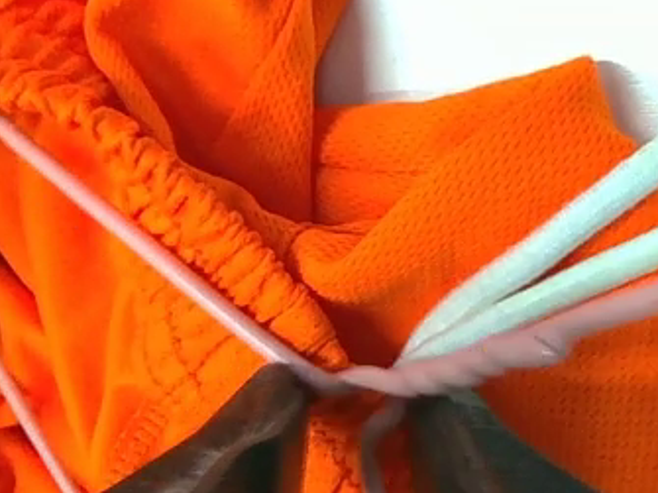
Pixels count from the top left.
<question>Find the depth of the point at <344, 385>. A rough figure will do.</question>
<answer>146 millimetres</answer>
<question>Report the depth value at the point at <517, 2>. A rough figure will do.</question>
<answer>161 millimetres</answer>
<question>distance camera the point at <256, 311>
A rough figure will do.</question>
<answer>153 millimetres</answer>
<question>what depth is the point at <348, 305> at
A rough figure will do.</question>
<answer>153 millimetres</answer>
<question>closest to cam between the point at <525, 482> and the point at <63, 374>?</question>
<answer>the point at <525, 482></answer>
